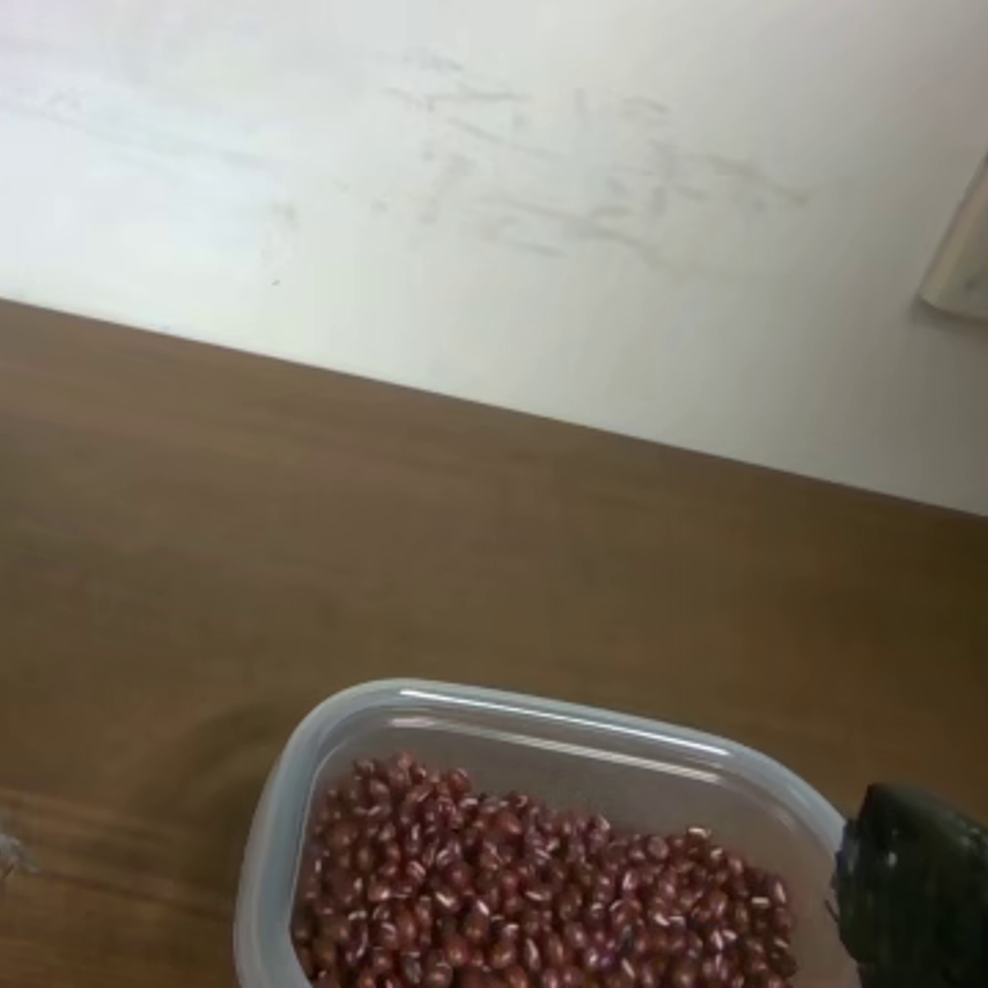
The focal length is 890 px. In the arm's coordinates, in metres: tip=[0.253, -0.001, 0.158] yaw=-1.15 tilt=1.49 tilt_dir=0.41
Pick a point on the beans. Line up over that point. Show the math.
Beans: pixel (550, 879)
Going straight down, the gripper lands: below the image
Error right in the image ≈ 0.057 m
Error up in the image ≈ 0.090 m
Image right, in the arm's axes = (cos(yaw), sin(yaw)) = (cos(-1.15), sin(-1.15)) = (0.408, -0.913)
Image up, in the arm's axes = (-sin(yaw), cos(yaw)) = (0.913, 0.408)
Move = error right × image right + error up × image up = 0.057 × (0.408, -0.913) + 0.090 × (0.913, 0.408) = (0.105, -0.015) m
Target = tip + move = (0.253, -0.001) + (0.105, -0.015) = (0.358, -0.016) m
Distance to move = √(0.105² + (-0.015)²) = 0.106 m
Lined up before the move (within 0.02 m)? 0.106 ≥ 0.02, so no
